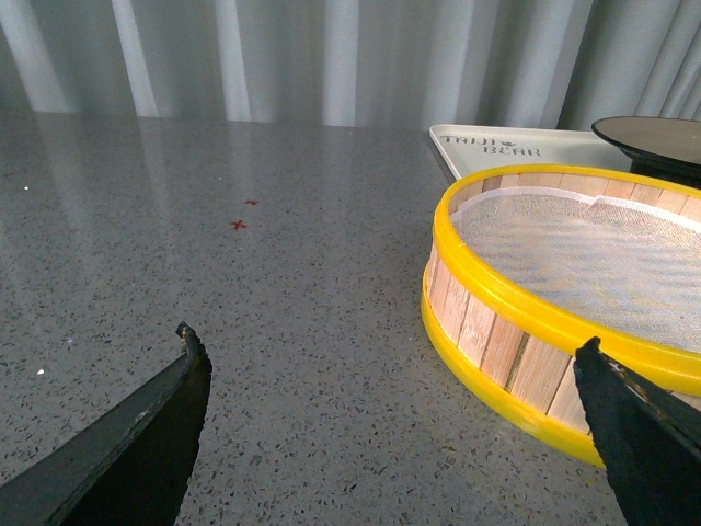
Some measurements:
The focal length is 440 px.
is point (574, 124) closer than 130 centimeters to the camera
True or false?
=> True.
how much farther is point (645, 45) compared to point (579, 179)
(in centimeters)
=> About 25.1 centimeters.
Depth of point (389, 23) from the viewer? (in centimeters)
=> About 59.1 centimeters.
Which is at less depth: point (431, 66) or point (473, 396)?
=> Point (473, 396).
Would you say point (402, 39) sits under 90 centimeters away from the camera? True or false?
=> True.
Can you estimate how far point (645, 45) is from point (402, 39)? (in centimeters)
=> About 32.5 centimeters.
